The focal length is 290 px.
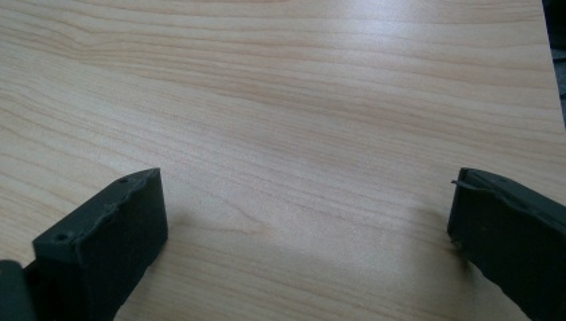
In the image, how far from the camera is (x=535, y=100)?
0.121m

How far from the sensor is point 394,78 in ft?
0.415

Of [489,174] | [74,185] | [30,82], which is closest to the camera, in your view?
[489,174]

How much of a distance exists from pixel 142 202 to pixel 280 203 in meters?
0.046

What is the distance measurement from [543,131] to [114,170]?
168 millimetres

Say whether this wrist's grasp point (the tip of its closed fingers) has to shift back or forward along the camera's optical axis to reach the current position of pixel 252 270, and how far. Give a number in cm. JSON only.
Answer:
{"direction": "back", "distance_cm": 2.0}

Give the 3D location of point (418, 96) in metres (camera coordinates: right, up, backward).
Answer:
(0.057, 0.027, -0.122)

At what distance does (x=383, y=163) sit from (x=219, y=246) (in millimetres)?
66

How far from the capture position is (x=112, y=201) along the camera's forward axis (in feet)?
0.215

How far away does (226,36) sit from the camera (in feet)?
0.455

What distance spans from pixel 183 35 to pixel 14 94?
77mm

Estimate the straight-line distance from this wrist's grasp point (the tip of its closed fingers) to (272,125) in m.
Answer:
0.025

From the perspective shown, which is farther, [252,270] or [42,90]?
[42,90]

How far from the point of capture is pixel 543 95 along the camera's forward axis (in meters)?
0.122

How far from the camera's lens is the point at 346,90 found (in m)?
0.124

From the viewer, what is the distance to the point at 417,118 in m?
0.117

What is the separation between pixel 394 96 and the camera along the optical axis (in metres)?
0.122

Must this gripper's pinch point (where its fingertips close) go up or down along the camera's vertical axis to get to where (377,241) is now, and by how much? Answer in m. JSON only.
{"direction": "down", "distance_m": 0.020}

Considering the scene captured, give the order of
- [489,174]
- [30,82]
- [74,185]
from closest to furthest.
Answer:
1. [489,174]
2. [74,185]
3. [30,82]

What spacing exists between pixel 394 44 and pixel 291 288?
0.115m

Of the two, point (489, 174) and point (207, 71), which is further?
point (207, 71)

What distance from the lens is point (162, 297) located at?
0.294 ft

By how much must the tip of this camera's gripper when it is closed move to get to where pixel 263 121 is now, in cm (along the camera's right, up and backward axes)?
(-1.6, 2.2, -0.5)

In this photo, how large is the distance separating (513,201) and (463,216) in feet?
0.047

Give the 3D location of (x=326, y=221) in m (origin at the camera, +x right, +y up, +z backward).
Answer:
(0.015, -0.021, -0.099)

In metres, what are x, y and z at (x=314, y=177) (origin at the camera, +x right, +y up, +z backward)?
(0.012, -0.006, -0.107)

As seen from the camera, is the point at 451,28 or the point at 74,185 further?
the point at 451,28
